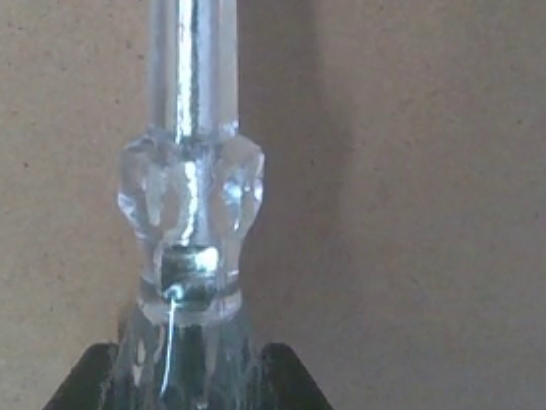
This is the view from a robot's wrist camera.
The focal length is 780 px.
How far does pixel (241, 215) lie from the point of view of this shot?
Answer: It's roughly 7 cm from the lens.
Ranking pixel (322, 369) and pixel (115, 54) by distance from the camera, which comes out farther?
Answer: Pixel (322, 369) is further.
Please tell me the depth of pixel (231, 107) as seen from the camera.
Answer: 7 cm from the camera.
